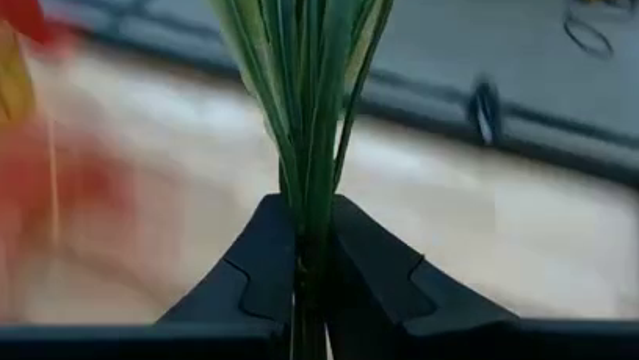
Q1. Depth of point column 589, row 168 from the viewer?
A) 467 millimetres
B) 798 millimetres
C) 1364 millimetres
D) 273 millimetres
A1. A

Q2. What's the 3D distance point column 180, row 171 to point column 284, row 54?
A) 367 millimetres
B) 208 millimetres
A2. A

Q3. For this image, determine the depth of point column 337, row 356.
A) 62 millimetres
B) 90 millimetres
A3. B

